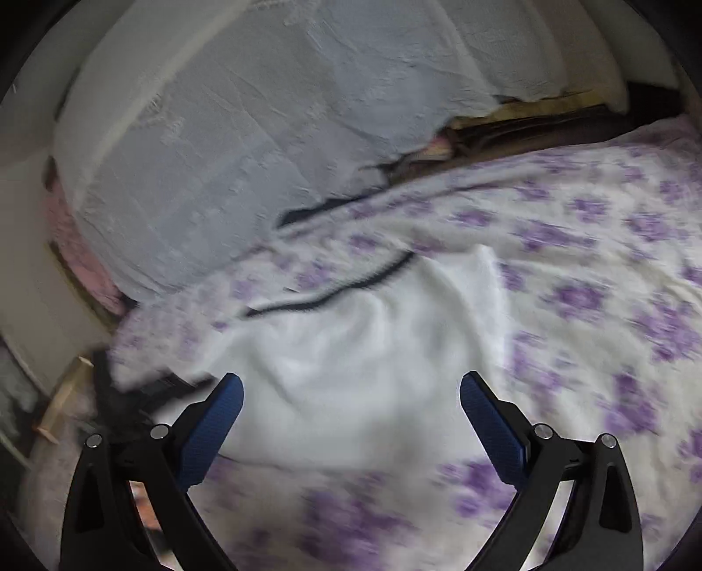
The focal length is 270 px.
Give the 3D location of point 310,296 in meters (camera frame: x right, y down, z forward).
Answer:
(-0.054, -0.003, 0.339)

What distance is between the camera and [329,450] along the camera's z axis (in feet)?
0.544

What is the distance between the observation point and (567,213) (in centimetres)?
22.3

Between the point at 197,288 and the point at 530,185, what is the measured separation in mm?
738

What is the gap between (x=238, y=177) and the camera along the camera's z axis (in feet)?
1.935

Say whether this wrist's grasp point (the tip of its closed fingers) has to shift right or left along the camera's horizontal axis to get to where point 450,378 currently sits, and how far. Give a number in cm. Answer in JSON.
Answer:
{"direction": "right", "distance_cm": 6.2}

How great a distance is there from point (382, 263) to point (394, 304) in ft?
0.374

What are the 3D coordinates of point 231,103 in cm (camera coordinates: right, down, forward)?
(-29.1, -47.0, 47.4)

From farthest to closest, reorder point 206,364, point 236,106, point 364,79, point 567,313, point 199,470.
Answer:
point 236,106, point 364,79, point 206,364, point 567,313, point 199,470

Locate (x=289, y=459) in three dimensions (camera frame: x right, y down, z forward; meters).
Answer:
(-0.047, 0.119, 0.171)

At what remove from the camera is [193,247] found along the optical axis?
0.714 m

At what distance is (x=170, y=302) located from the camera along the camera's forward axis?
72.2 cm

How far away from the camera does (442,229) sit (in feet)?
0.983

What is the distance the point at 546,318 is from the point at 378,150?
472 millimetres

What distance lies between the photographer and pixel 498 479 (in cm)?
10.5

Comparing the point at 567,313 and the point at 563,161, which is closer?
the point at 567,313

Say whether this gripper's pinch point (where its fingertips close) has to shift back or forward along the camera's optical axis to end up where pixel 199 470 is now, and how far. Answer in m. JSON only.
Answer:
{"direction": "back", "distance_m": 0.066}

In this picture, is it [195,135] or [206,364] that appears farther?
[195,135]

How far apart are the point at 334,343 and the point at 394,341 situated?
60 millimetres

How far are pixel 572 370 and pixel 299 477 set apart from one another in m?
0.197

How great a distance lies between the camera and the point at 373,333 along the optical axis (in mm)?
224

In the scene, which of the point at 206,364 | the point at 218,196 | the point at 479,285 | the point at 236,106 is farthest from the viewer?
the point at 218,196

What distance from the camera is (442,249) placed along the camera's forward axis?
297 millimetres

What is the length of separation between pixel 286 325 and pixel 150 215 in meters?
0.721

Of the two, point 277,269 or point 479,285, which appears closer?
point 479,285

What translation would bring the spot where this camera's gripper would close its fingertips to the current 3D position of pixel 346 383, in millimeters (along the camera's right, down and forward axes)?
(-6, 26, 65)

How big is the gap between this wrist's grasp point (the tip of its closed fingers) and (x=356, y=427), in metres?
0.065
